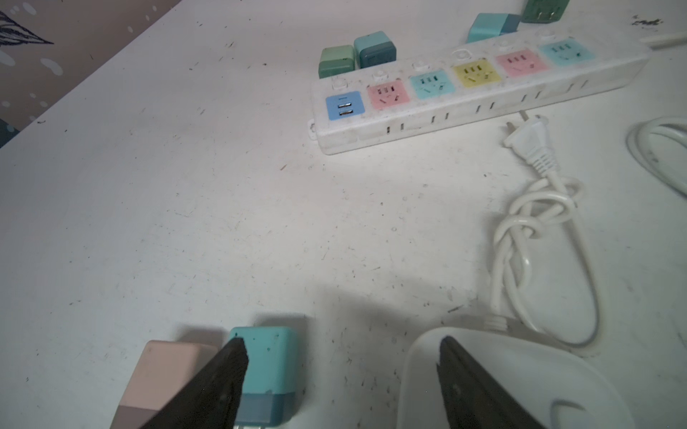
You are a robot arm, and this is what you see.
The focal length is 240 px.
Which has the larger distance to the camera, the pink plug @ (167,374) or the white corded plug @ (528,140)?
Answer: the white corded plug
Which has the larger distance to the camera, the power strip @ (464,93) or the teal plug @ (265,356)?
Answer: the power strip
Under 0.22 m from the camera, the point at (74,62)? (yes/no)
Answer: no
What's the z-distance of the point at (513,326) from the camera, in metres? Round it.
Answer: roughly 0.15 m
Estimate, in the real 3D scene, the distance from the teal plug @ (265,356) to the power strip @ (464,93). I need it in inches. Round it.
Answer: roughly 10 in
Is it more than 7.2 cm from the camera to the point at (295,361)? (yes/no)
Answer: yes
